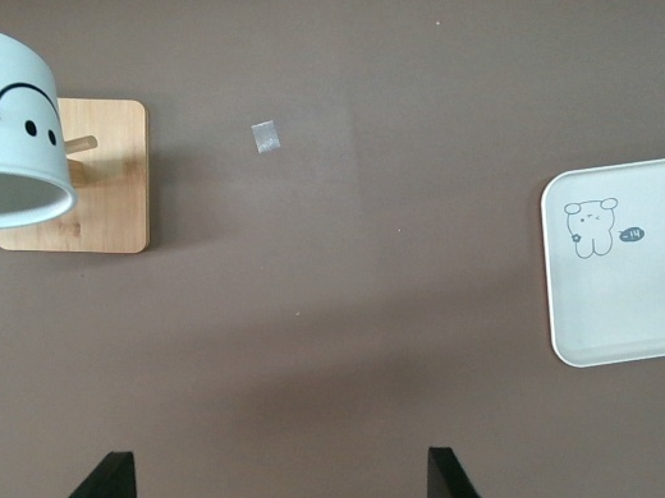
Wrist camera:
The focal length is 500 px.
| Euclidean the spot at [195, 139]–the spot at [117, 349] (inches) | 9.7 |
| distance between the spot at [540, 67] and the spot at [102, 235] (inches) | 19.7 |
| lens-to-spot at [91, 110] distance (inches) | 20.1 |
